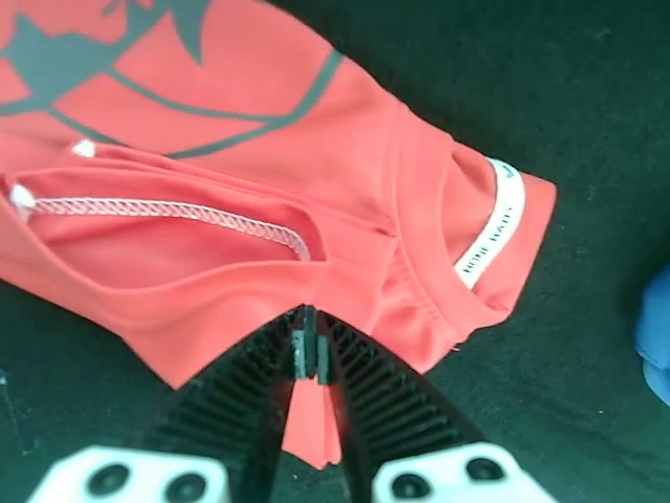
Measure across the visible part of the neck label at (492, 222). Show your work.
Real size ≈ 4.1 cm
Edge pixels: (474, 285), (510, 166)
Apparent size = √((510 − 474)² + (285 − 166)²) = 124 px
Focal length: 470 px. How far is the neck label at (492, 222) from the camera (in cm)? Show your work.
Distance = focal length × real size ÷ apparent size = 470 × 4.1 ÷ 124 = 15.5 cm
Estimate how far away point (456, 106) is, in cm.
16.3
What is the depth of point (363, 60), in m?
0.16
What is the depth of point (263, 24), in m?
0.14
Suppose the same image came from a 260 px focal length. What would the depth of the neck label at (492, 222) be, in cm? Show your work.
Distance = focal length × real size ÷ apparent size = 260 × 4.1 ÷ 124 = 8.6 cm
